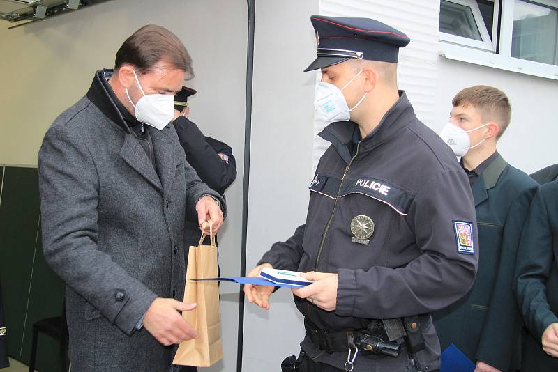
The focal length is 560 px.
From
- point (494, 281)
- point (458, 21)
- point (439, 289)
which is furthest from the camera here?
point (458, 21)

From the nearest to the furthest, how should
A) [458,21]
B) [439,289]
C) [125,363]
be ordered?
[439,289]
[125,363]
[458,21]

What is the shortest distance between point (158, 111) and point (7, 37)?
15.3 feet

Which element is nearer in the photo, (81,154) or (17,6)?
(81,154)

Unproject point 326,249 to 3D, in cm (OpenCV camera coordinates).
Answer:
(14, 19, 171)

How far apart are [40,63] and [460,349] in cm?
455

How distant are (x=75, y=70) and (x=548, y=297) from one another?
413 centimetres

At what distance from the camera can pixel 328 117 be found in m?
1.83

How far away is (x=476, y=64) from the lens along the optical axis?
3.85 m

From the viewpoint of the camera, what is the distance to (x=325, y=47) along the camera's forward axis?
72.1 inches

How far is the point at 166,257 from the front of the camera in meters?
1.94

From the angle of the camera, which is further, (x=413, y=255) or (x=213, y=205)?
(x=213, y=205)

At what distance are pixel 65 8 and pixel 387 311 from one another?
171 inches

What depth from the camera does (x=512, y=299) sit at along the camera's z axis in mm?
2273

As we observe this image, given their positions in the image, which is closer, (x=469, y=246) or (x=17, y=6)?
(x=469, y=246)

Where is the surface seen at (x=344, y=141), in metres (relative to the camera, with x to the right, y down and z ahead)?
(0.22, -0.15, 1.86)

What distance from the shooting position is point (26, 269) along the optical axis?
4699 millimetres

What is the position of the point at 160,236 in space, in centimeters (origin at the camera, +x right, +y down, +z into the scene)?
(-41, 17, 190)

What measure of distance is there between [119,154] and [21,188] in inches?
136

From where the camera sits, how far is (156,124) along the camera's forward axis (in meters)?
1.99

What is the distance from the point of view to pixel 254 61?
3.32m

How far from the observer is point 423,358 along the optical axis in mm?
1621

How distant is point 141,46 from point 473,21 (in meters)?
3.17
